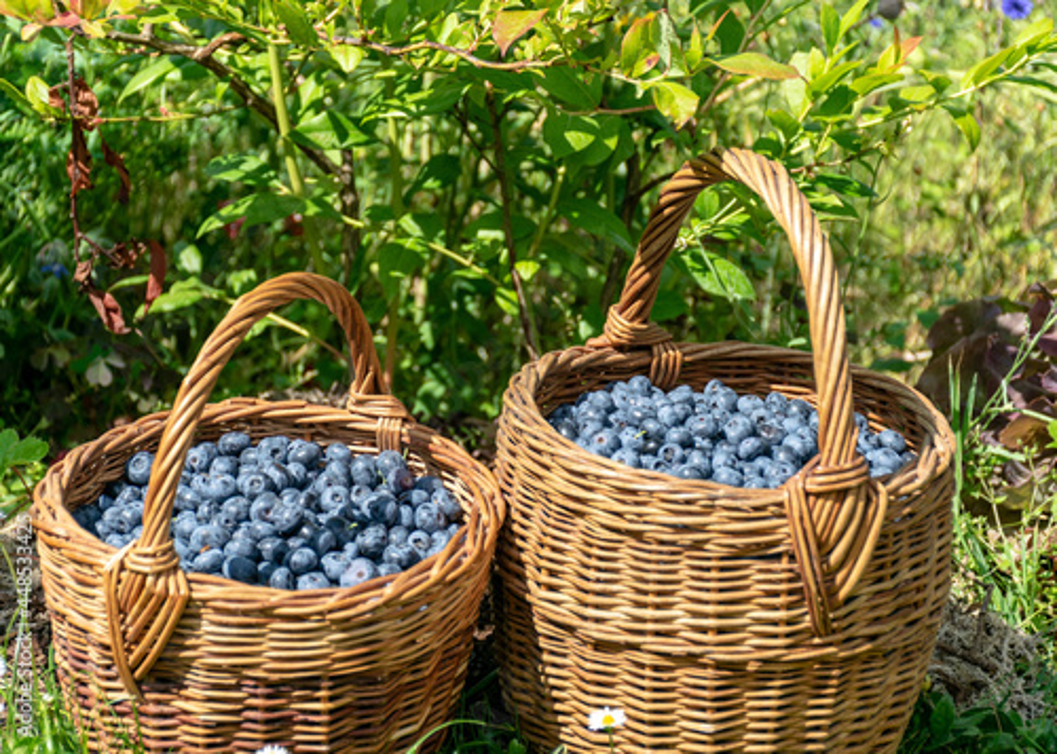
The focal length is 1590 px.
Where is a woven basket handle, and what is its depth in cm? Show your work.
Pixel: (840, 467)
Edge pixels: (696, 159), (857, 581)
Span in the image = √((857 − 696)² + (581 − 159)²) = 452 px
Actual span ≈ 22.6 cm
Distance = focal length × actual span ÷ span in the image = 1590 × 22.6 ÷ 452 = 79.5 cm
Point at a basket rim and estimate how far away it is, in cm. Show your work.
Pixel: (280, 600)
Edge pixels: (34, 491), (499, 529)
Span in the image = √((499 − 34)² + (529 − 491)²) = 467 px
Actual span ≈ 24.4 cm
Distance = focal length × actual span ÷ span in the image = 1590 × 24.4 ÷ 467 = 83.1 cm
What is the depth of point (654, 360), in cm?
99.2
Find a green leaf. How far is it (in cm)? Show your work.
Pixel: (254, 212)
Edge pixels: (201, 224), (303, 201)
Span in the image = √((303 − 201)² + (224 − 201)²) = 105 px
Actual span ≈ 6.8 cm
Distance = focal length × actual span ÷ span in the image = 1590 × 6.8 ÷ 105 = 103.0 cm
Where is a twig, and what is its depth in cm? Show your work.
Pixel: (510, 229)
Edge pixels: (487, 83), (533, 360)
Span in the image = √((533 − 487)² + (360 − 83)²) = 281 px
Actual span ≈ 20.2 cm
Distance = focal length × actual span ÷ span in the image = 1590 × 20.2 ÷ 281 = 114.3 cm
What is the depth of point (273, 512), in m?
0.876
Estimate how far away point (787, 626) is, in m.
0.806
